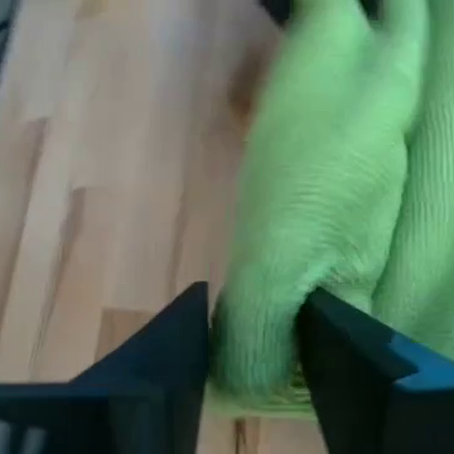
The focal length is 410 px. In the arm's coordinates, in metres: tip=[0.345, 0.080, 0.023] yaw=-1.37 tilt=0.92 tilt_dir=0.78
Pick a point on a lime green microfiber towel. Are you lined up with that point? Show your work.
Lime green microfiber towel: pixel (426, 199)
Spot straight below the gripper: (253, 298)
Gap right in the image ~ 0.042 m
Gap up in the image ~ 0.028 m
Image right, in the arm's axes = (cos(yaw), sin(yaw)) = (cos(-1.37), sin(-1.37)) = (0.199, -0.980)
Image up, in the arm's axes = (-sin(yaw), cos(yaw)) = (0.980, 0.199)
Move = gap right * image right + gap up * image up = 0.042 * (0.199, -0.980) + 0.028 * (0.980, 0.199) = (0.036, -0.036) m
New position = tip + move = (0.345, 0.080) + (0.036, -0.036) = (0.381, 0.044) m
Distance to move = sqrt(0.036**2 + (-0.036)**2) = 0.051 m
Lined up (within 0.02 m)? 0.051 >= 0.02, so no
